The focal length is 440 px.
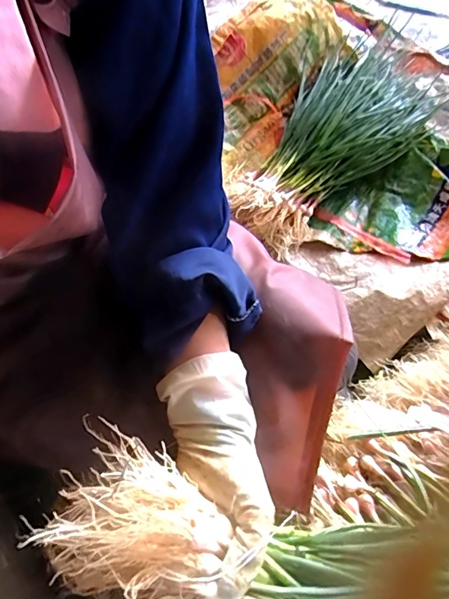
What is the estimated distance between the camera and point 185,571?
10.58 inches

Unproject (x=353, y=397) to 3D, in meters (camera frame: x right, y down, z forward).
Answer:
(0.177, 0.135, 0.594)

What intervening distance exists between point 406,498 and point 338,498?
0.277 feet

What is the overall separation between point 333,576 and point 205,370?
0.543 feet

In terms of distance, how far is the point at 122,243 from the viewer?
1.097ft

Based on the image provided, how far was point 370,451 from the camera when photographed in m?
0.52

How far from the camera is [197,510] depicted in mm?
291

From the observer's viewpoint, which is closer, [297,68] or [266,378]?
[266,378]

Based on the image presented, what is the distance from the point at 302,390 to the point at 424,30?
1107 millimetres

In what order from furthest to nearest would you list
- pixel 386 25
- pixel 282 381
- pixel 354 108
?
pixel 386 25 → pixel 354 108 → pixel 282 381

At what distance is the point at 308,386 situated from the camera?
357 millimetres

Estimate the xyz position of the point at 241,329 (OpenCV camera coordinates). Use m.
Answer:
(0.014, 0.024, 0.360)

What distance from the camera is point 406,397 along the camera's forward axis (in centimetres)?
61.7

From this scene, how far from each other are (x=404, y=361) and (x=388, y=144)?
0.44 m

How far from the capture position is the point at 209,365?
0.34m

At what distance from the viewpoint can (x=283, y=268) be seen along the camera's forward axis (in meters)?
0.39

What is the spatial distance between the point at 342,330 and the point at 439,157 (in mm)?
705

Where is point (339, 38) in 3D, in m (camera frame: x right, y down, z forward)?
(0.245, -0.553, 0.922)

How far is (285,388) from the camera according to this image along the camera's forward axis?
0.36m

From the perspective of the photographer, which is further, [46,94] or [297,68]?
[297,68]

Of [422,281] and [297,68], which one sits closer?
[422,281]

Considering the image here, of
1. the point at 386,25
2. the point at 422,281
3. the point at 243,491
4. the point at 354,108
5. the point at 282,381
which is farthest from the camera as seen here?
the point at 386,25

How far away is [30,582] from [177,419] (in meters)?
0.52
